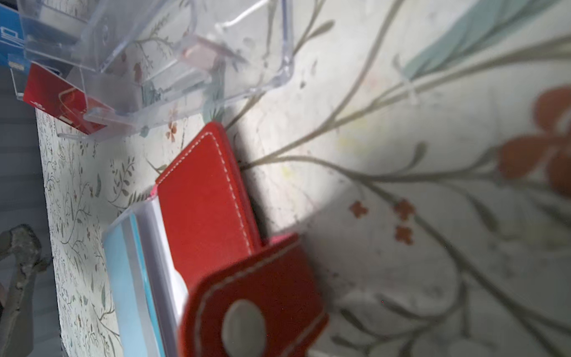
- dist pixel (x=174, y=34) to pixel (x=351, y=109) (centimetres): 9.3
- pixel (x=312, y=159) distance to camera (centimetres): 7.9
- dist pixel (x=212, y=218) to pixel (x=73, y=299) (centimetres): 43.2
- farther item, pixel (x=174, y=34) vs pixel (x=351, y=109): pixel (x=174, y=34)
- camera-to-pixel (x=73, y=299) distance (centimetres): 37.0
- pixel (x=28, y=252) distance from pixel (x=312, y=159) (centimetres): 13.8
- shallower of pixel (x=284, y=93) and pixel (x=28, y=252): pixel (x=284, y=93)
